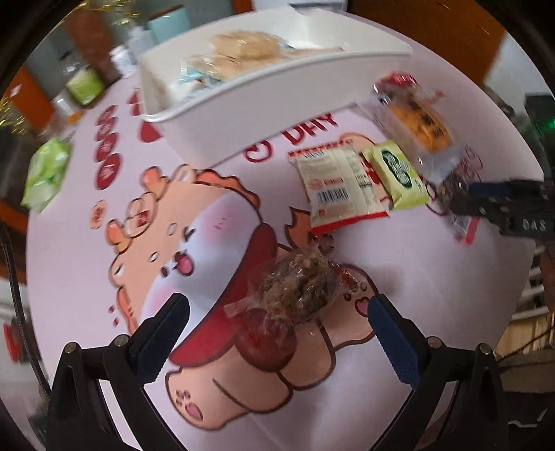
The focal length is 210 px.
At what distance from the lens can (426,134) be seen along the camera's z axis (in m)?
0.156

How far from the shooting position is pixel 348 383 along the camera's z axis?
5.10 inches

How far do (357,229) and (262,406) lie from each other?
0.164 m

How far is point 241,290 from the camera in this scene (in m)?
0.159

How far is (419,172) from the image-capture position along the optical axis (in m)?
0.160

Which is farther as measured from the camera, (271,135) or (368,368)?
(271,135)

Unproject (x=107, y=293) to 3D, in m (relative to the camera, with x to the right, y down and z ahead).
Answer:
(-0.174, 0.060, 0.164)

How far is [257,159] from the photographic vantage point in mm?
196

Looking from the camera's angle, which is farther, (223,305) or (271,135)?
(271,135)

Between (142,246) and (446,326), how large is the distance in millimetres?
294

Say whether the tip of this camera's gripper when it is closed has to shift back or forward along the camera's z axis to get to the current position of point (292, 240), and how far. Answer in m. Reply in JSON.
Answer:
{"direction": "forward", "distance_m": 0.038}

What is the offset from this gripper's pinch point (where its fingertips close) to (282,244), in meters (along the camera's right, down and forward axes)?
(0.006, -0.028, 0.038)

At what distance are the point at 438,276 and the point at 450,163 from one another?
11.6 cm

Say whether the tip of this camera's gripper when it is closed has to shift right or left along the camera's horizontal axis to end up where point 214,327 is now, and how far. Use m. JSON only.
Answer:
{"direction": "left", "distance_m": 0.047}

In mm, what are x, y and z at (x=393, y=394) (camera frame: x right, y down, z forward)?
(99, 133, 121)

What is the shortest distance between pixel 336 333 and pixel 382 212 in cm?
10.3

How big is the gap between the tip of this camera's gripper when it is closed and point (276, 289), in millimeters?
1

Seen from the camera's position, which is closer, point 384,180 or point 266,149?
point 384,180

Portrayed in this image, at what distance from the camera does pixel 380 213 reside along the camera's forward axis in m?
0.160

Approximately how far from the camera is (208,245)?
6.77 inches

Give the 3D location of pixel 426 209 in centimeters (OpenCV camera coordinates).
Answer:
(14.5, -2.5, 16.8)

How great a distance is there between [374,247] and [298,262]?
0.072 meters

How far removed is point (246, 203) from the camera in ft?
0.596

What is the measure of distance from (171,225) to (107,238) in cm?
9.3

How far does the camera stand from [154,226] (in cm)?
18.2
